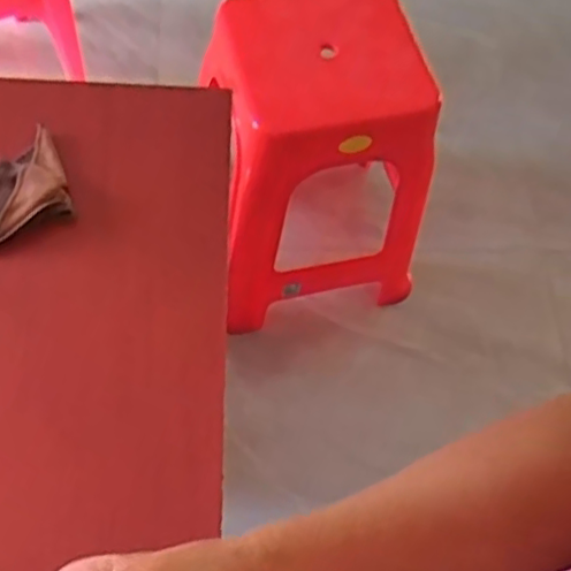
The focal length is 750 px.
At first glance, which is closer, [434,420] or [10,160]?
[10,160]

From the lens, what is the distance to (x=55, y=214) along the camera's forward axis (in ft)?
2.79

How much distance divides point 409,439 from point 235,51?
2.524ft

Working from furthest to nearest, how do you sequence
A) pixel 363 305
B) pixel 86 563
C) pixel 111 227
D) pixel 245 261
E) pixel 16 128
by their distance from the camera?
pixel 363 305, pixel 245 261, pixel 16 128, pixel 111 227, pixel 86 563

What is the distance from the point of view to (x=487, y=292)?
1534mm

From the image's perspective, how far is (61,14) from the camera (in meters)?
1.51

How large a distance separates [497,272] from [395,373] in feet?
0.99

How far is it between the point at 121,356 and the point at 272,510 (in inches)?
24.29

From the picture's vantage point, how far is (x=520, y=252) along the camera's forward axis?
5.061 ft

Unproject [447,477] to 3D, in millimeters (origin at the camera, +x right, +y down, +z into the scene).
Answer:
(74, 88, 343)

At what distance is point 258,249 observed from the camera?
1.27 meters

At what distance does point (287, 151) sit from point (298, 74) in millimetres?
122

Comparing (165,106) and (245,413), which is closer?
(165,106)

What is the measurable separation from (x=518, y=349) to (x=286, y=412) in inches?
19.75

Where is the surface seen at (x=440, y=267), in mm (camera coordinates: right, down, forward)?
(298, -32, 1492)

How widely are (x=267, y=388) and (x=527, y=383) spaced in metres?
0.54

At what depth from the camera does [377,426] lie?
4.707 feet

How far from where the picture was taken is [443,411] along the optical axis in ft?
4.80

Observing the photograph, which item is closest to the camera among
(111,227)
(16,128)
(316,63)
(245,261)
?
(111,227)

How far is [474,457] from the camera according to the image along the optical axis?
347 mm

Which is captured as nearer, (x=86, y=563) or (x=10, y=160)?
(x=86, y=563)

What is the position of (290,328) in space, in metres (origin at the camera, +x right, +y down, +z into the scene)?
(0.009, 0.081, 1.393)

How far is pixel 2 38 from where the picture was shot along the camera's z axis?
1.66 meters
